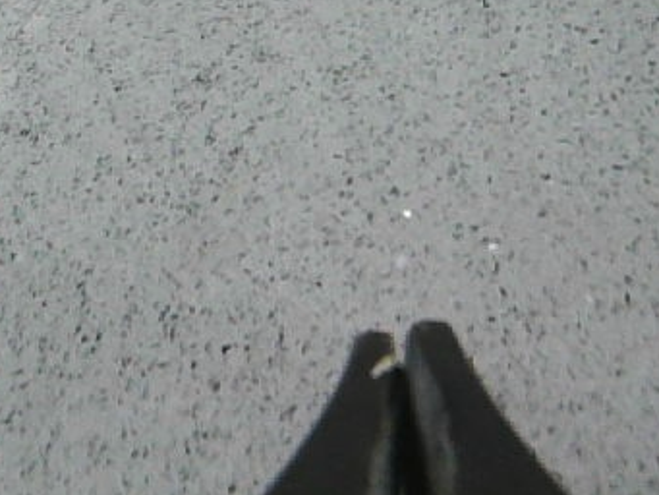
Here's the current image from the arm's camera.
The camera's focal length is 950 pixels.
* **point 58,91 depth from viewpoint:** 34.3cm.
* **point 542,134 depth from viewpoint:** 28.2cm.
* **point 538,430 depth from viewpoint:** 24.1cm.
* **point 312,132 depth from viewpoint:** 30.5cm.
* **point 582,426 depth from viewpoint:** 23.8cm.
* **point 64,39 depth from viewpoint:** 35.6cm.
